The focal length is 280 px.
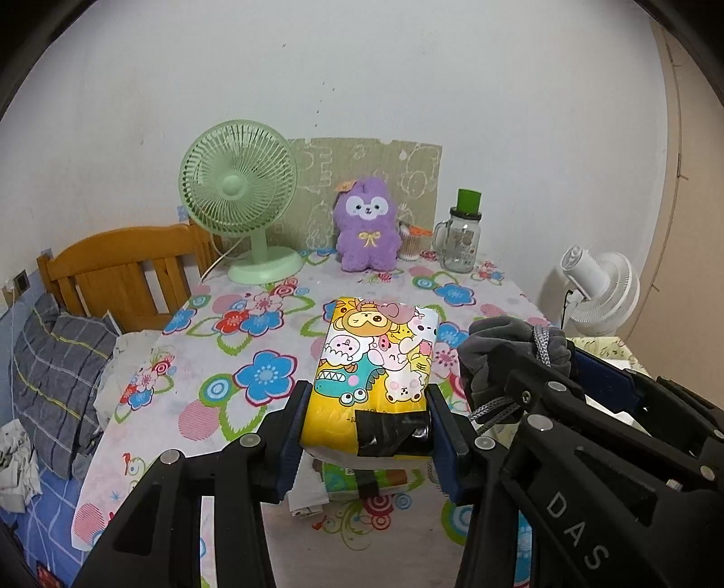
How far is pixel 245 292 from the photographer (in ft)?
1.679

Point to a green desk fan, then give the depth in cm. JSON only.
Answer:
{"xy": [240, 199], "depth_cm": 40.3}

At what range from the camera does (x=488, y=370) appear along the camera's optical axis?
0.112 metres

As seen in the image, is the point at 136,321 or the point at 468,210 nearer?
the point at 468,210

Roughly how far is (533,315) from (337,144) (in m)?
0.571

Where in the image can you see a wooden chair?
(122, 276)

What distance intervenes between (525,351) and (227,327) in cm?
42.7

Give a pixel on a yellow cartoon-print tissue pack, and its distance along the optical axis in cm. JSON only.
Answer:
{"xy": [376, 358], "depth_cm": 11.6}

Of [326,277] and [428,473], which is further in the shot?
[326,277]

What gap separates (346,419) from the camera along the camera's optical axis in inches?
3.85

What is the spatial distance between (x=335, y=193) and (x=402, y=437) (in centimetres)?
64.3

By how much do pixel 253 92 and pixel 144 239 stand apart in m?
0.492

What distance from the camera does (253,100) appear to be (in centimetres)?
47.0

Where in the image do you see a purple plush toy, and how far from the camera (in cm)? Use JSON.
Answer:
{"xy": [367, 226], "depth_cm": 56.3}

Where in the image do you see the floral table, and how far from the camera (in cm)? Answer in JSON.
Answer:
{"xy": [254, 326], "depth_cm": 42.2}

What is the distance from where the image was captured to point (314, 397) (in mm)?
103

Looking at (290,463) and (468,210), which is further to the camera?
(468,210)

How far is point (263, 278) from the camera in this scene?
0.541m

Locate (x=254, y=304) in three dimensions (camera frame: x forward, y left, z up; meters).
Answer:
(0.477, 0.201, 0.022)

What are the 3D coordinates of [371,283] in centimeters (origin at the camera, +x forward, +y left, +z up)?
(55.2, -1.3, 6.4)

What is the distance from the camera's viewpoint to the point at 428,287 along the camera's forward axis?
54.7cm

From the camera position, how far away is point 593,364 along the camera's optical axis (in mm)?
95
